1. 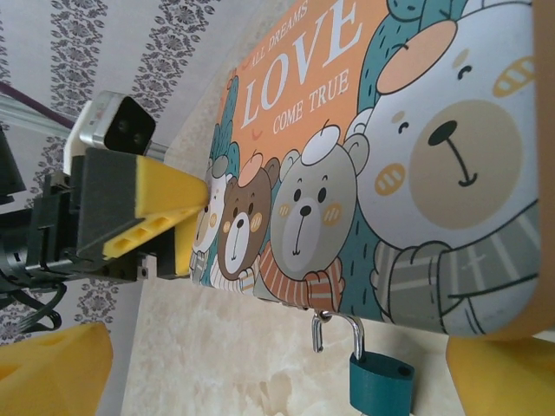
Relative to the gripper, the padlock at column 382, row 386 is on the right.
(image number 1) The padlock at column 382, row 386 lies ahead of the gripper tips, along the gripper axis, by 0.02 metres.
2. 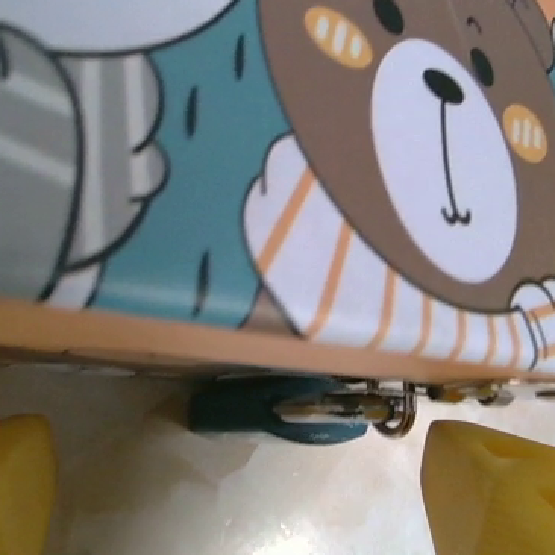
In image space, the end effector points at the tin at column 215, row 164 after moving up.
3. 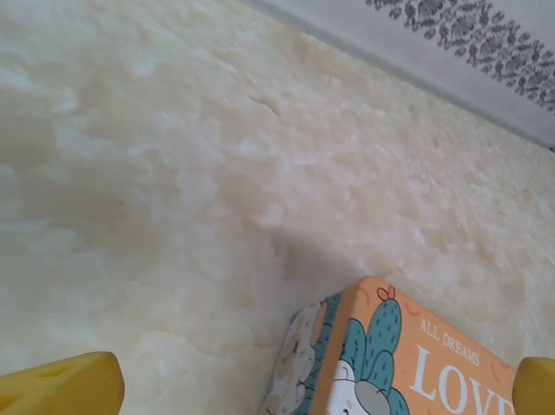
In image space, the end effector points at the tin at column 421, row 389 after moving down.
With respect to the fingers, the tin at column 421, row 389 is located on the right.
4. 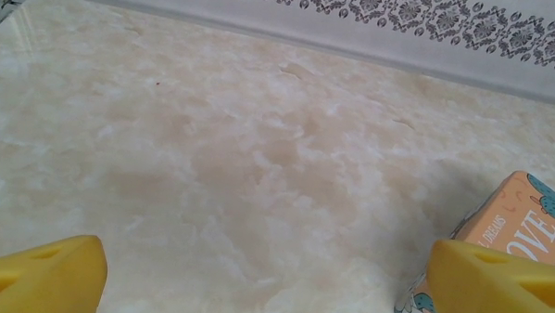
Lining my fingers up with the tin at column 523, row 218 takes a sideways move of 0.21 metres right.
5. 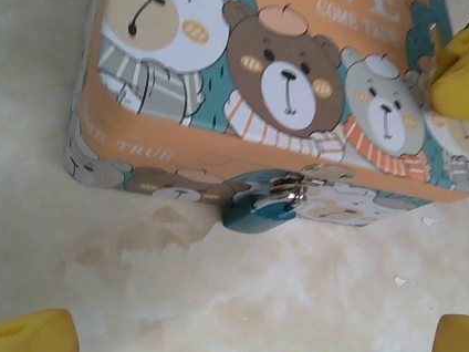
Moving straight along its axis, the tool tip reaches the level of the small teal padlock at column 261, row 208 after 0.09 metres.
